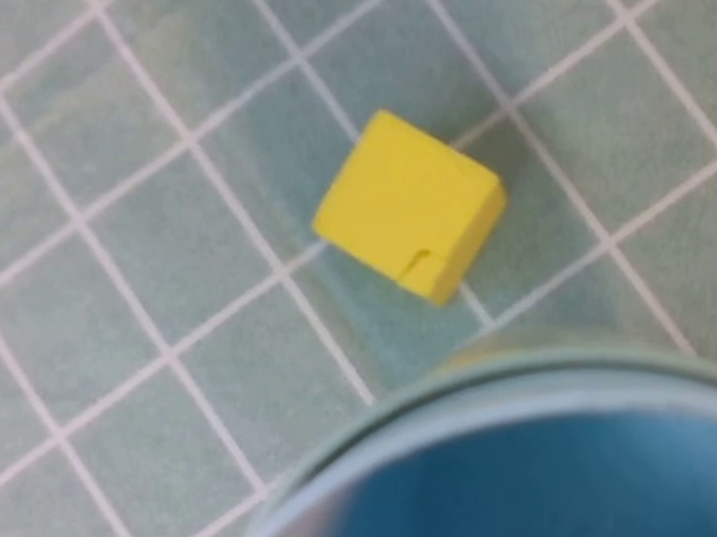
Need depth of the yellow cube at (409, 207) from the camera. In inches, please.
9.7 inches

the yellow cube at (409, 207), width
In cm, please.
4.1 centimetres

